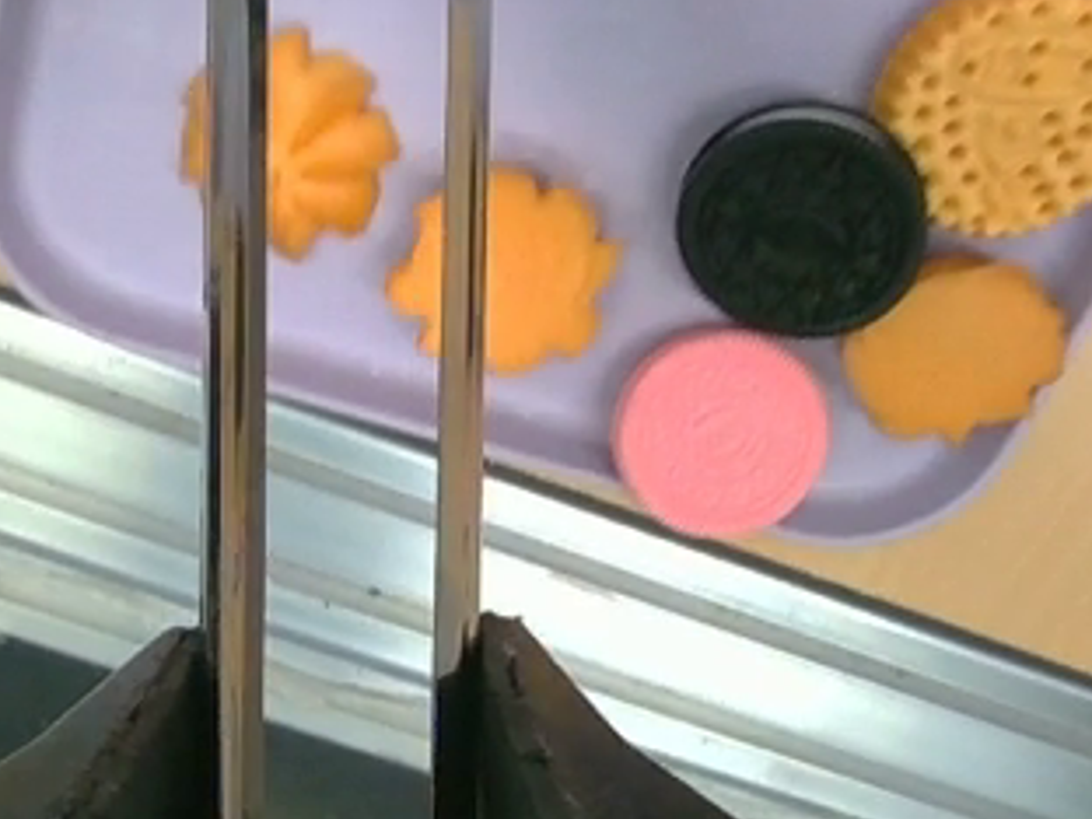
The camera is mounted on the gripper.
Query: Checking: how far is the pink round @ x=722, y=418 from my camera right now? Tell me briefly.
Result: Estimated at 28.7 centimeters.
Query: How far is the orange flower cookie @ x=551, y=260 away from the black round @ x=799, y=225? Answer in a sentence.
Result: It comes to 4.7 centimeters.
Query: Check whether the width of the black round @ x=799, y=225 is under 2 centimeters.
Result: Nope.
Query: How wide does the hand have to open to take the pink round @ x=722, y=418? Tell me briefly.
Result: About 4.4 centimeters.
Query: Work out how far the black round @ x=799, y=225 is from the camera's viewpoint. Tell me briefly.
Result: Approximately 25.8 centimeters.
